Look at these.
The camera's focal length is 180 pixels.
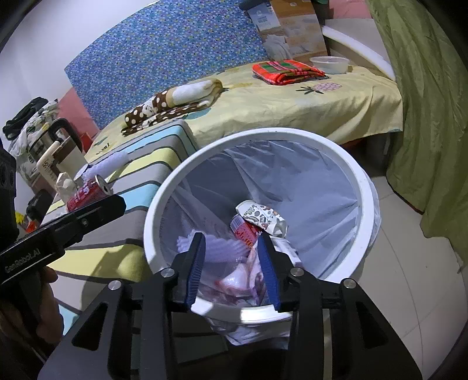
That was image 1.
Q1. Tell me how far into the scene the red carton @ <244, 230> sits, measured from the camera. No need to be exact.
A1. Relative to the camera, the red carton @ <244, 230> sits at a depth of 291 mm.

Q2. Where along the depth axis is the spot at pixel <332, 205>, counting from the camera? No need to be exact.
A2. The spot at pixel <332, 205> is at a depth of 181 mm.

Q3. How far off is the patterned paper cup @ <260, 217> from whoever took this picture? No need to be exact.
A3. The patterned paper cup @ <260, 217> has a depth from the camera of 283 mm.

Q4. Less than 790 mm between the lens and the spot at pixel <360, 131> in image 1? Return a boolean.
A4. True

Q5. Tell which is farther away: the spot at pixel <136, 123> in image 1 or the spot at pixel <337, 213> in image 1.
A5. Of the spot at pixel <136, 123> in image 1 and the spot at pixel <337, 213> in image 1, the one with the larger depth is the spot at pixel <136, 123> in image 1.

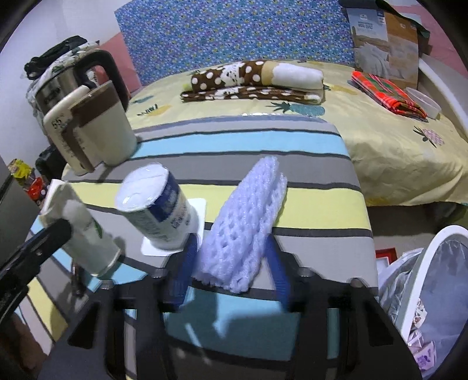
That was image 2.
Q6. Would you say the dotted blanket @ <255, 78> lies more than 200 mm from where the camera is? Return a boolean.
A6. True

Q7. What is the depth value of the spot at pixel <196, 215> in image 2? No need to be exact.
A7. The scene depth at the spot at pixel <196, 215> in image 2 is 165 mm.

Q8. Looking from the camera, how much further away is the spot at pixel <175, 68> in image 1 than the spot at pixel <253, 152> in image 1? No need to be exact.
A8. The additional distance from the camera to the spot at pixel <175, 68> in image 1, beyond the spot at pixel <253, 152> in image 1, is 847 mm.

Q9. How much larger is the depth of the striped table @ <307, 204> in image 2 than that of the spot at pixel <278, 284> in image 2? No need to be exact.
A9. The range offset of the striped table @ <307, 204> in image 2 beyond the spot at pixel <278, 284> in image 2 is 72 mm.

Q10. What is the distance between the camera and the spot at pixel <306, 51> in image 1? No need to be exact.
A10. The depth of the spot at pixel <306, 51> in image 1 is 764 mm.

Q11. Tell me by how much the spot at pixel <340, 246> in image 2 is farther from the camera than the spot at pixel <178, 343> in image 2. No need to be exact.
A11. Taking the spot at pixel <178, 343> in image 2 as the reference, the spot at pixel <340, 246> in image 2 is farther away by 27 mm.

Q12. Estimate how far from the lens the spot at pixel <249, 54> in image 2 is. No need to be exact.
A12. The camera sees the spot at pixel <249, 54> in image 2 at a depth of 933 mm.

